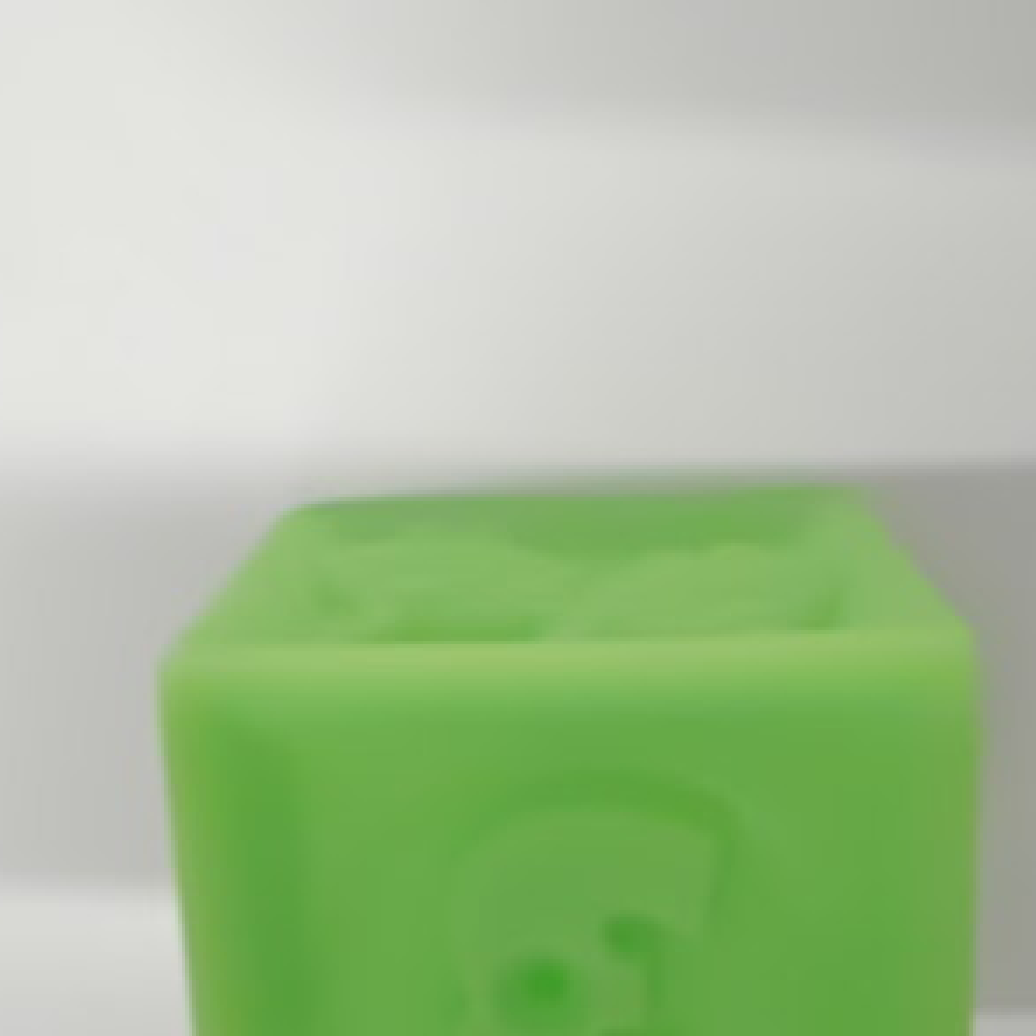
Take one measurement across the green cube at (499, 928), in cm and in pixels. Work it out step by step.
Real span ~ 5.2 cm
Edge pixels: (190, 933), (970, 921)
Span in pixels = sqrt((970 - 190)**2 + (933 - 921)**2) = 780 px
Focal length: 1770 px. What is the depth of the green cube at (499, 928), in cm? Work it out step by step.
Distance = focal length * real span / span in pixels = 1770 * 5.2 / 780 = 11.8 cm
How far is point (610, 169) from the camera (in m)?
0.153
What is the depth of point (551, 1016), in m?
0.121
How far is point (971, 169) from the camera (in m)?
0.153
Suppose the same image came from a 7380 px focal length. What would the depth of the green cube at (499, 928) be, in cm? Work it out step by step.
Distance = focal length * real span / span in pixels = 7380 * 5.2 / 780 = 49.2 cm
